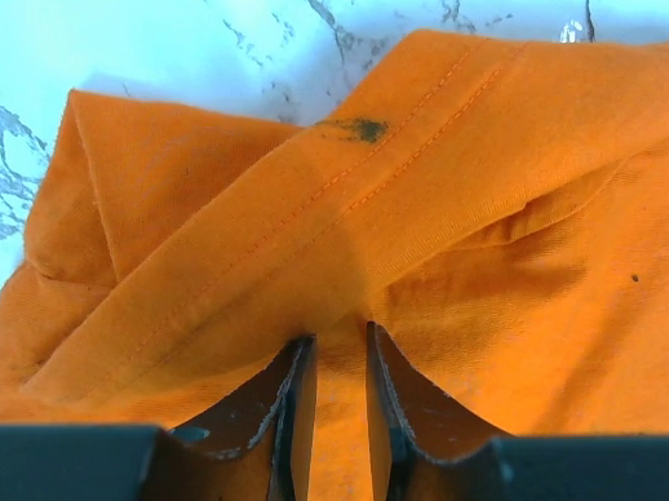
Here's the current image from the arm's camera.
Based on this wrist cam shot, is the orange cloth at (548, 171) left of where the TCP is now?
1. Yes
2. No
2.

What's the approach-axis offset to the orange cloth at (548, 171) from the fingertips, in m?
0.012 meters

